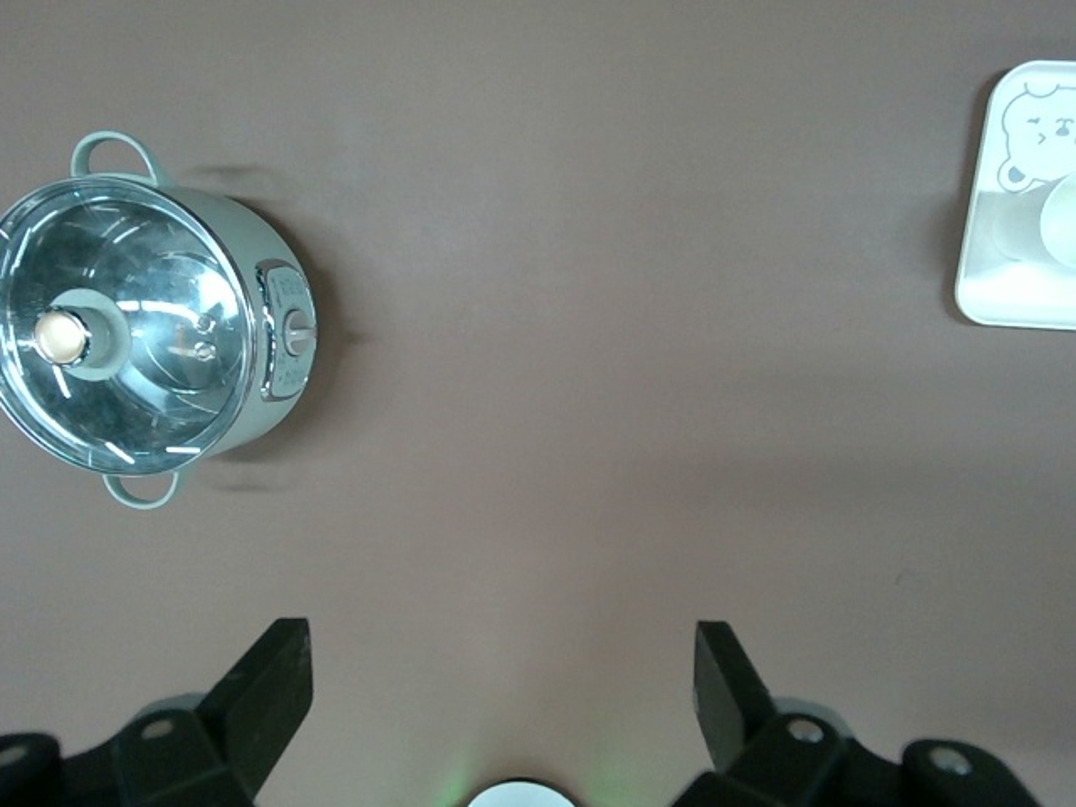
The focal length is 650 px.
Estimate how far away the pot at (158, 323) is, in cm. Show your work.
Physical size ≈ 26.8 cm
Edges: (26, 433), (250, 210)
Size in the image = √((250 - 26)² + (433 - 210)²) = 316 px
Depth = focal length · physical size / size in the image = 650 · 26.8 / 316 = 55.1 cm
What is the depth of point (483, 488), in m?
0.661
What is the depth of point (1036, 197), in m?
0.548
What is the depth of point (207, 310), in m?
0.603
